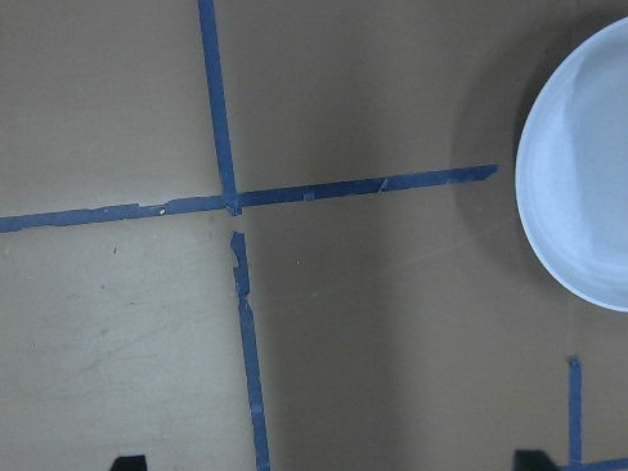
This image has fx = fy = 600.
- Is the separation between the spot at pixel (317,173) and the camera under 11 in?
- No
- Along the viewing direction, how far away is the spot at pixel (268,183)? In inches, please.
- Its depth is about 16.1 in.
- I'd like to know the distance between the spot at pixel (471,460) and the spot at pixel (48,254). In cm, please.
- About 34.9 cm apart.
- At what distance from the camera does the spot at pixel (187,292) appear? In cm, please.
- About 41.6 cm.
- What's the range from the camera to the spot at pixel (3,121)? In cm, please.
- 38.2 cm or so.
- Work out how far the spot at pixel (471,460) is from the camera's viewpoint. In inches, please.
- Depth: 18.2 in.
